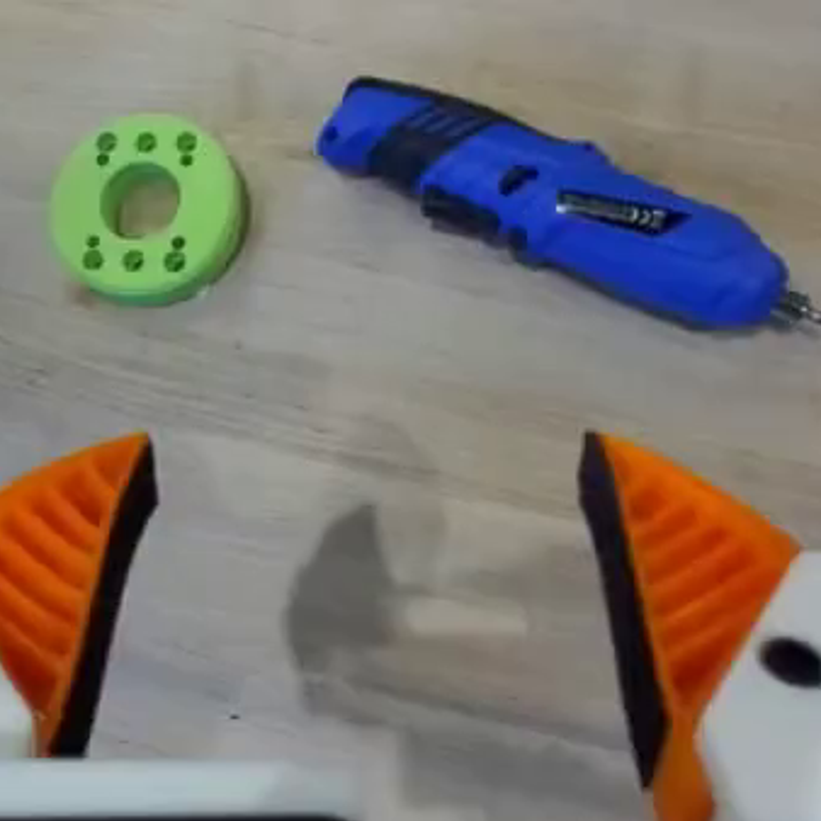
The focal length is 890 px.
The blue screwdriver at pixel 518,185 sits 0.37m from the camera.
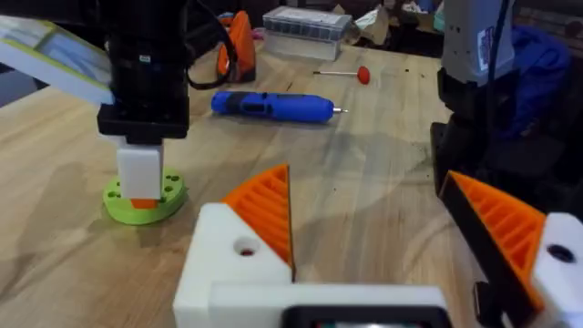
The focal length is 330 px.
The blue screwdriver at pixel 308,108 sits 0.54m from the camera.
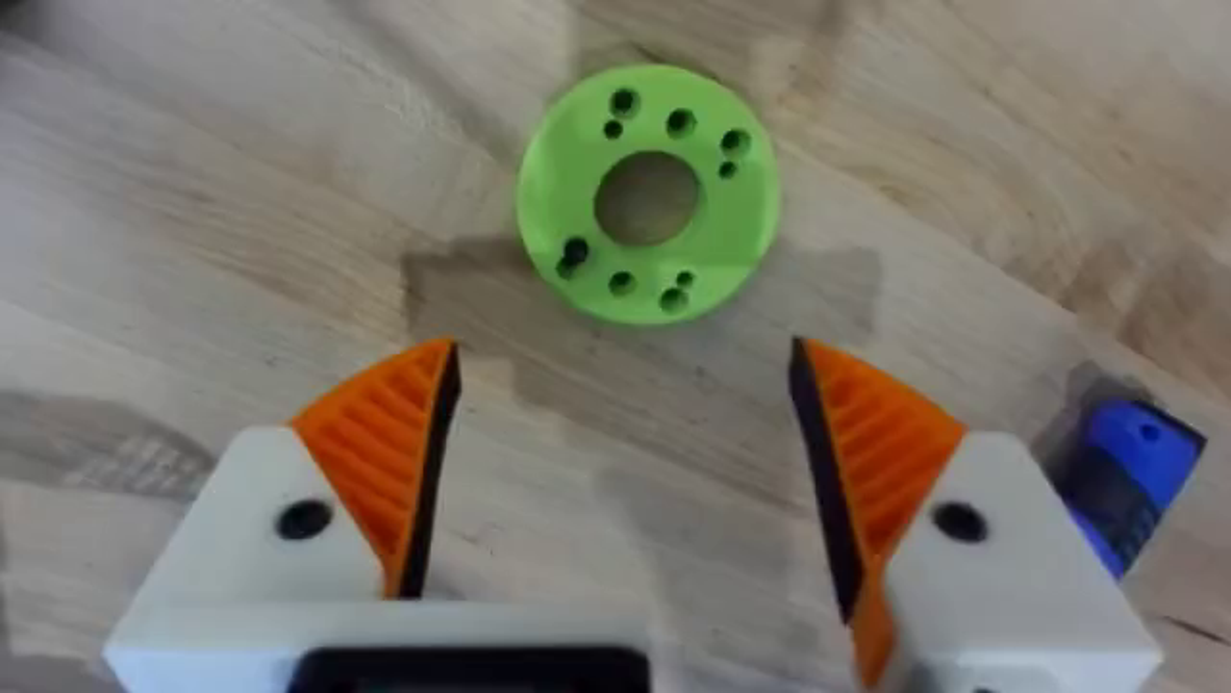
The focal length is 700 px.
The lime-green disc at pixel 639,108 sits 0.22m from the camera.
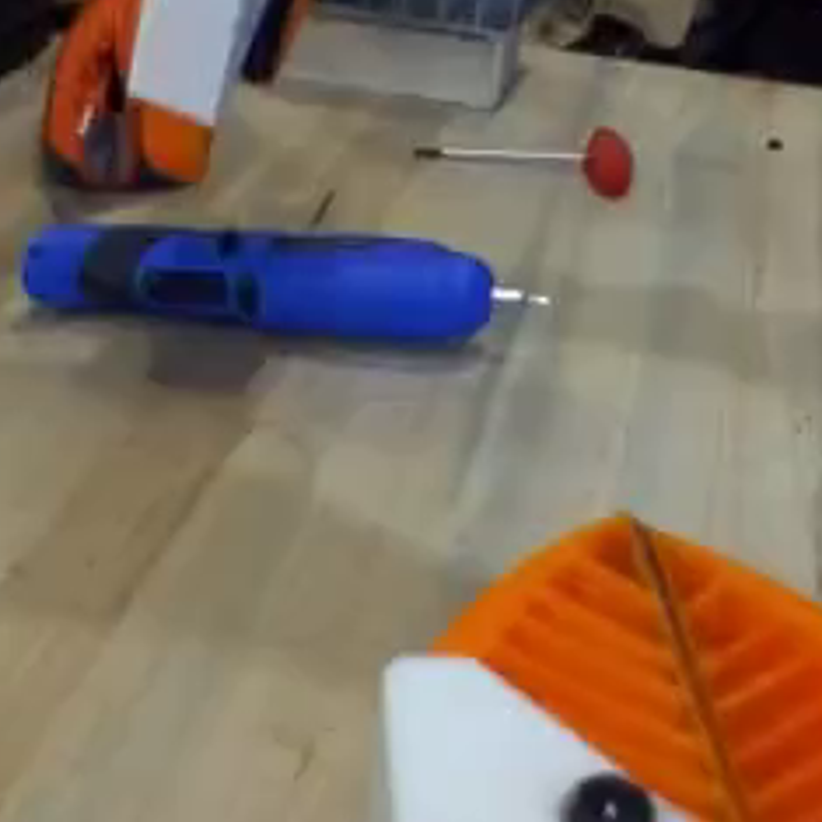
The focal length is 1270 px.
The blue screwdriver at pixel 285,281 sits 0.54m from the camera.
